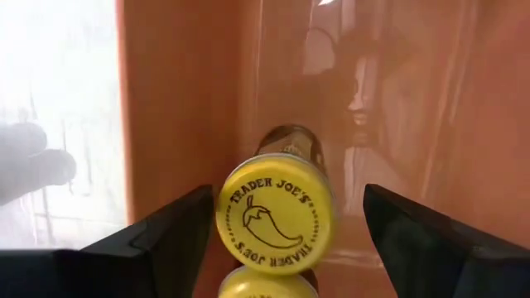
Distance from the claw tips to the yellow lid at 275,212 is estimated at 1.4cm.
